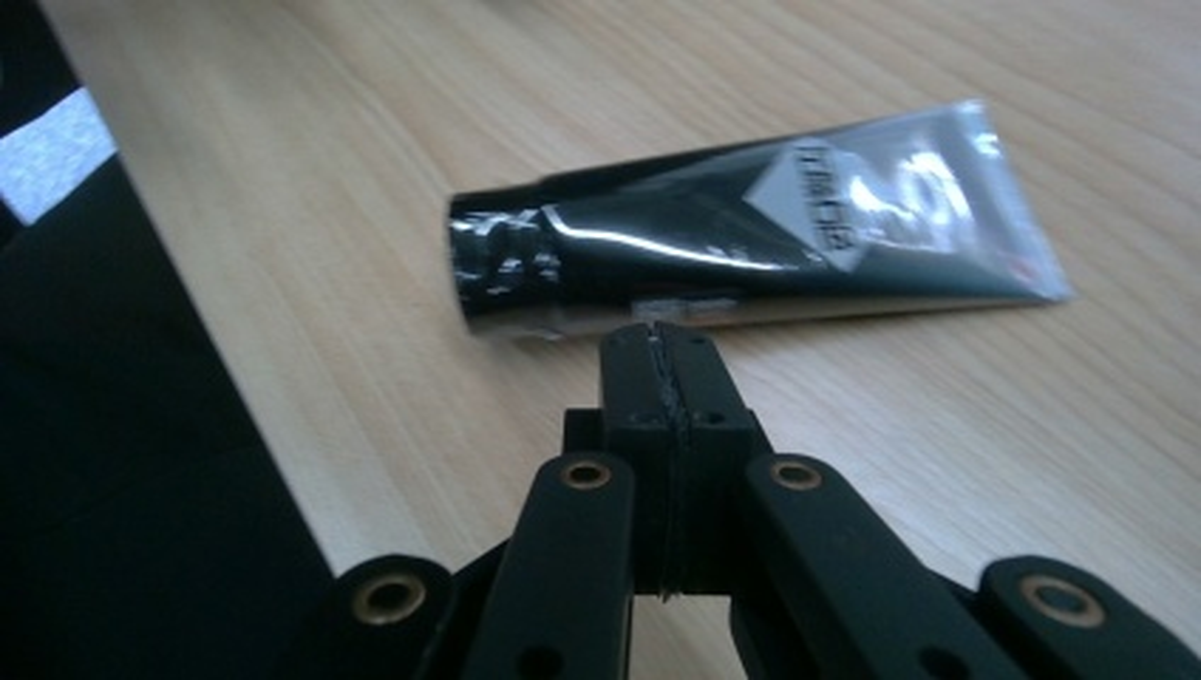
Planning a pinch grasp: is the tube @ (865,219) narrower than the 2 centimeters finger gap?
no

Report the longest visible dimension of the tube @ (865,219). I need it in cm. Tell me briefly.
Best guess, 14.5 centimeters.

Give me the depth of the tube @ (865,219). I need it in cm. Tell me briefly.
Estimated at 14.7 centimeters.

